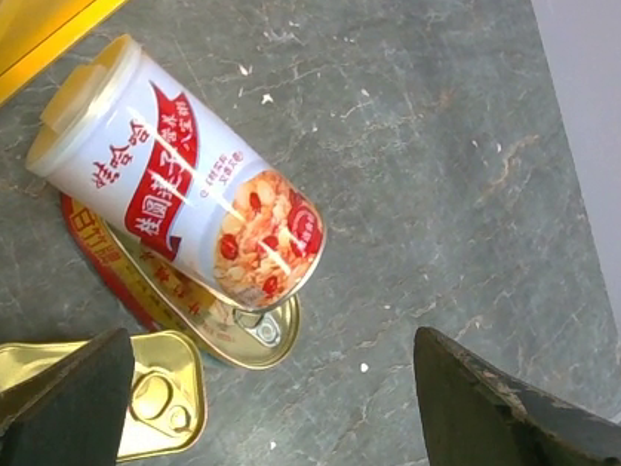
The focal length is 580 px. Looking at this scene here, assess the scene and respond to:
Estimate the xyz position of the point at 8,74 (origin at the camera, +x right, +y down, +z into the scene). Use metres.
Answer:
(-0.148, -0.077, 0.278)

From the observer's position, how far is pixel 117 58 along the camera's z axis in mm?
208

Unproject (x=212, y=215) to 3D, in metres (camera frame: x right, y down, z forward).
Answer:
(-0.040, -0.007, 0.233)

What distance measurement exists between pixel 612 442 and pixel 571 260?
666 millimetres

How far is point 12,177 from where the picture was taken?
0.280m

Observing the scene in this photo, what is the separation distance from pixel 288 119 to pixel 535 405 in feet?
1.153

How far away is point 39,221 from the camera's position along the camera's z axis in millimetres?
284

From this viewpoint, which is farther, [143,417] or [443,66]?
[443,66]

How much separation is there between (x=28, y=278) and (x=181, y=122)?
121 mm

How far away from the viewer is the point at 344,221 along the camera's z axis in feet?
1.437

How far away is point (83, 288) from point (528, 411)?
0.252 m

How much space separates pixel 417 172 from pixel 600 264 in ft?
1.212

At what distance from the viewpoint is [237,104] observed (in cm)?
39.3

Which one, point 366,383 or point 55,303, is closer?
point 55,303

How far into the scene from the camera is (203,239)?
23.6 centimetres

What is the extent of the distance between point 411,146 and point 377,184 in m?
0.067

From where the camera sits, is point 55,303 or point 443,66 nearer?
point 55,303

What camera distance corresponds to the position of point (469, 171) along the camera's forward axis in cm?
57.7

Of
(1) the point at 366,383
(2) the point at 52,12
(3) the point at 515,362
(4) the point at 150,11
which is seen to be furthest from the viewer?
(3) the point at 515,362

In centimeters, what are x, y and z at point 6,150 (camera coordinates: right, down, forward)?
(-15.2, -4.1, 28.2)

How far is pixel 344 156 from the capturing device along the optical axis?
45.5cm

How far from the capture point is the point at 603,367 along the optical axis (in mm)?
684

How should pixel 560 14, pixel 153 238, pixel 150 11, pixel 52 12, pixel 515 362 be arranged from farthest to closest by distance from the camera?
pixel 560 14
pixel 515 362
pixel 150 11
pixel 52 12
pixel 153 238
